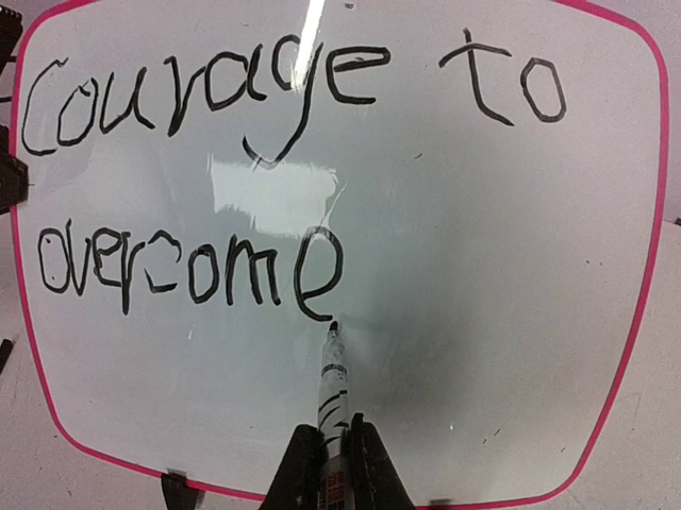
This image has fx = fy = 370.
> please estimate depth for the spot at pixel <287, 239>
Around 15 centimeters
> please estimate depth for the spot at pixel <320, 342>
Around 16 centimeters
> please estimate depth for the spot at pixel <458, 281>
Around 15 centimeters
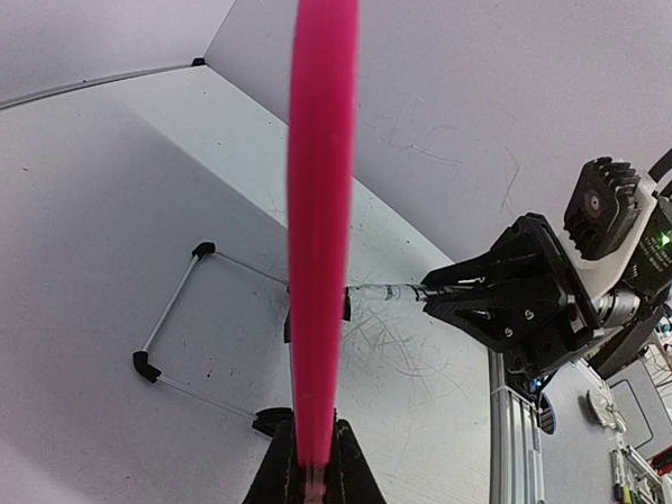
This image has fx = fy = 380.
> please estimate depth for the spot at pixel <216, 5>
Around 59 centimeters
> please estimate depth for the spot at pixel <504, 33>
Around 53 centimeters
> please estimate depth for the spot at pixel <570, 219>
Around 19 centimeters
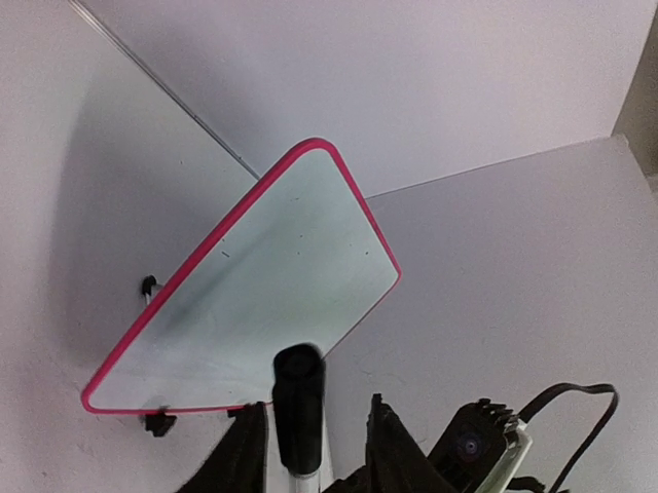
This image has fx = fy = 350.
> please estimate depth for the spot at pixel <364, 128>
Around 68 centimeters
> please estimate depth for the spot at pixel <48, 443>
Around 19 centimeters
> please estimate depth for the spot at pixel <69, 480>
Around 19 centimeters
